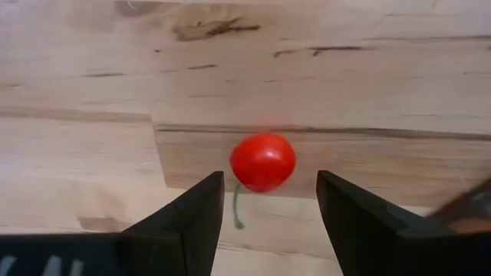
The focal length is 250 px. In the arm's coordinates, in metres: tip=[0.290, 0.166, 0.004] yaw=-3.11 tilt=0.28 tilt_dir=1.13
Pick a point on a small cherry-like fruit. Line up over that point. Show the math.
Small cherry-like fruit: at (261, 162)
Where the gripper would land: (274, 180)
Gap right in the image ≈ -0.006 m
Gap up in the image ≈ 0.012 m
Image right, in the arm's axes = (cos(yaw), sin(yaw)) = (cos(-3.11), sin(-3.11)) = (-1.000, -0.032)
Image up, in the arm's axes = (-sin(yaw), cos(yaw)) = (0.032, -1.000)
Move = gap right × image right + gap up × image up = -0.006 × (-1.000, -0.032) + 0.012 × (0.032, -1.000) = (0.006, -0.012) m
Goal = tip + move = (0.290, 0.166) + (0.006, -0.012) = (0.296, 0.154) m
Length of the move = √(0.006² + (-0.012)²) = 0.013 m
Lined up already (within 0.02 m)? 0.013 < 0.02, so yes
